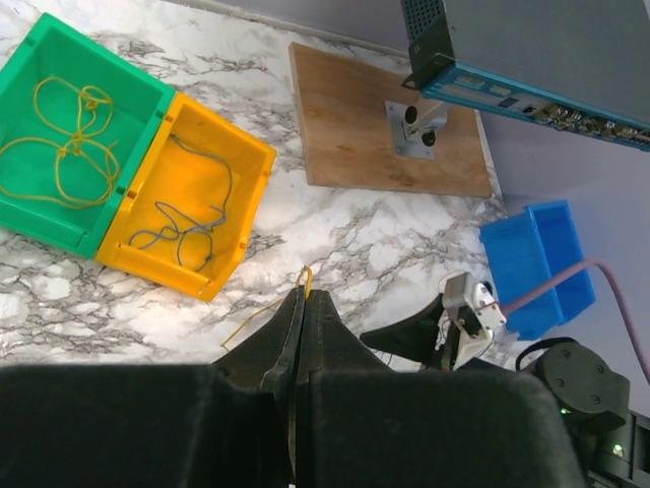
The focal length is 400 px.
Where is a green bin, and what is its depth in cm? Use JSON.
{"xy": [131, 76], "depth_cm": 38.0}
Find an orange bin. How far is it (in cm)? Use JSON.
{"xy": [249, 154], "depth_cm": 45.1}
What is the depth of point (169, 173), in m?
0.452
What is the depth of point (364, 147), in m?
0.628
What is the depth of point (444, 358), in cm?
37.2
